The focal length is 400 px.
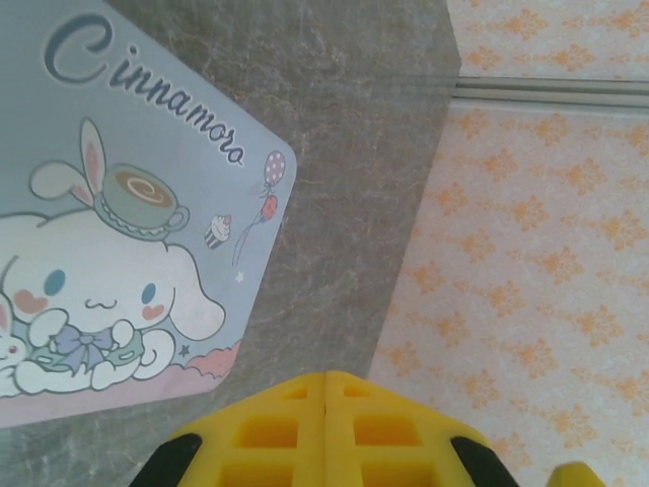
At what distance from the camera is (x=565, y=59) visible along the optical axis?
57.8cm

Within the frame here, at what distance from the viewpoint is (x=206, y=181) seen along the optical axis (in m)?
0.16

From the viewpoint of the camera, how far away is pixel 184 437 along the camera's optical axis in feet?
0.21

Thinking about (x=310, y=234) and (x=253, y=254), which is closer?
(x=253, y=254)

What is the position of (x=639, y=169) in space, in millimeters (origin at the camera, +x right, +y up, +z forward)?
(463, 108, 572)

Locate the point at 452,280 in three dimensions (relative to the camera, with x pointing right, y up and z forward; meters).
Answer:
(0.220, -0.060, 0.658)

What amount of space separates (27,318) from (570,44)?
26.85 inches

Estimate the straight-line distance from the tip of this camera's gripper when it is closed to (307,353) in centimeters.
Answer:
35.6

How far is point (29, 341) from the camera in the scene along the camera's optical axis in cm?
11.9

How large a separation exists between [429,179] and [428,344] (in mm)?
288

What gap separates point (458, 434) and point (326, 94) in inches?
12.96

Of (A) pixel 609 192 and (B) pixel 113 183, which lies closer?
(B) pixel 113 183

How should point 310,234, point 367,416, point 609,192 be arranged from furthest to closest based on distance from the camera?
1. point 609,192
2. point 310,234
3. point 367,416

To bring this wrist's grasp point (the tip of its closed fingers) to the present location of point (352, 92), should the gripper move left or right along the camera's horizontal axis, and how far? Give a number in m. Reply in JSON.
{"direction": "right", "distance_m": 0.031}

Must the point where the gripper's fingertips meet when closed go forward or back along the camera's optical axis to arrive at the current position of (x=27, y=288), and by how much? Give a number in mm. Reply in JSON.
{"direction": "forward", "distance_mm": 21}

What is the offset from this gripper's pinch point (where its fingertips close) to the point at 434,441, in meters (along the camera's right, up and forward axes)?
(0.017, 0.004, -0.032)

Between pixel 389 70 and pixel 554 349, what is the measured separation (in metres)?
0.45

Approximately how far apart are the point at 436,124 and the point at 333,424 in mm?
623

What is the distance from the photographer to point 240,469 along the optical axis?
0.06m

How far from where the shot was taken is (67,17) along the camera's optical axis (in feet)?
0.35

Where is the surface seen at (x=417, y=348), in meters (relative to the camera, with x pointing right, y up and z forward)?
(0.162, -0.173, 0.661)

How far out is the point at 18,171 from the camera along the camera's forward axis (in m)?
0.10

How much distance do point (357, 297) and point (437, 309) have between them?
0.21m

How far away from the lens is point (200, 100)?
0.488 ft

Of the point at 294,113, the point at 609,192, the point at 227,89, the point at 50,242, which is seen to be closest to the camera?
the point at 50,242

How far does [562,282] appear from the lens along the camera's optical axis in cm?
58.6

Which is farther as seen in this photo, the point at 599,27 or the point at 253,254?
the point at 599,27
